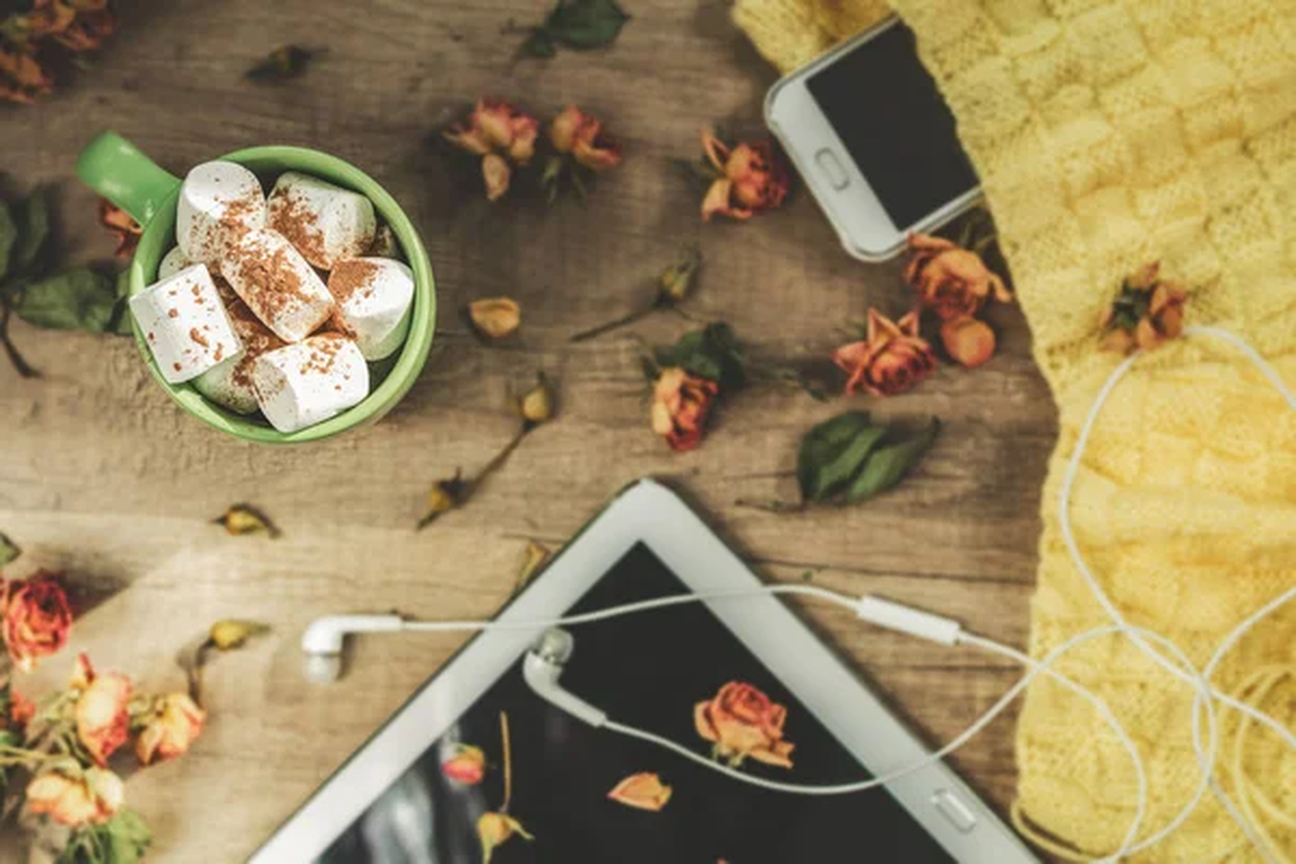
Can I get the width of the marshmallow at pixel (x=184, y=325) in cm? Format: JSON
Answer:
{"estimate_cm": 2.9}
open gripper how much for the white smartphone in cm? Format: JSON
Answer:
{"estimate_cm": 7.0}
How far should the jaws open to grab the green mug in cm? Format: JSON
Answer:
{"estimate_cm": 8.7}
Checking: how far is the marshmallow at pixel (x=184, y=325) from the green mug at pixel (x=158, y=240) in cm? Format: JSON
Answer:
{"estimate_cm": 3.3}
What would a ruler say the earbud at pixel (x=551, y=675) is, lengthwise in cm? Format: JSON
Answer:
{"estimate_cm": 3.5}
